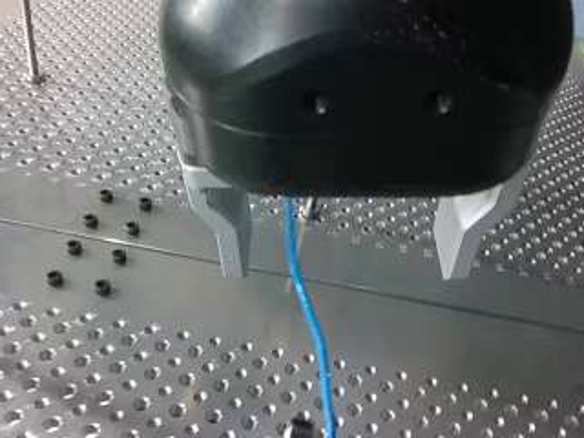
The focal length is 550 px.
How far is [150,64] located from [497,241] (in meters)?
0.404

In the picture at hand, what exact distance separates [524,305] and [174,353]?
0.263 m

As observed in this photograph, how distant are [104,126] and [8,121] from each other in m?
0.078

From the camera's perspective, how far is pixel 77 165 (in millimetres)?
458

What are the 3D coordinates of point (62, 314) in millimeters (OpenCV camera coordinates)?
(-140, 59, 343)

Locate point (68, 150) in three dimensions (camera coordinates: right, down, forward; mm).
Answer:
(-186, -57, 469)

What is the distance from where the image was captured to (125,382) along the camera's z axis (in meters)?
0.314

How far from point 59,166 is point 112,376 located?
20.7cm

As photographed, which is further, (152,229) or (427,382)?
(152,229)

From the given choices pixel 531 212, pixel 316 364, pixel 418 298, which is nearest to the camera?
pixel 316 364

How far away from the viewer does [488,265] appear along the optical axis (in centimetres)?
44.9

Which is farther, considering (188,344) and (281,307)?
(281,307)

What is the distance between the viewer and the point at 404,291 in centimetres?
41.0

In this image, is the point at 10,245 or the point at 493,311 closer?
the point at 10,245

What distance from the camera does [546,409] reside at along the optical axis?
1.142ft

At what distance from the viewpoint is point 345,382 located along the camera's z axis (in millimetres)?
339

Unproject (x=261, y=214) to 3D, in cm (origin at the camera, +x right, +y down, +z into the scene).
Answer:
(-2.4, -0.4, 45.0)

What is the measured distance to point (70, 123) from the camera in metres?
0.503

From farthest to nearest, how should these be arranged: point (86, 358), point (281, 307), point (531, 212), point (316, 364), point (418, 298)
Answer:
point (531, 212) → point (418, 298) → point (281, 307) → point (316, 364) → point (86, 358)

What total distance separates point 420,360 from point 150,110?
34.6 centimetres

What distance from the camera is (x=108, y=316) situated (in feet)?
1.138

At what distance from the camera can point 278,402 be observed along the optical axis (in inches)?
12.60

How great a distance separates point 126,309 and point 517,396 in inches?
10.07
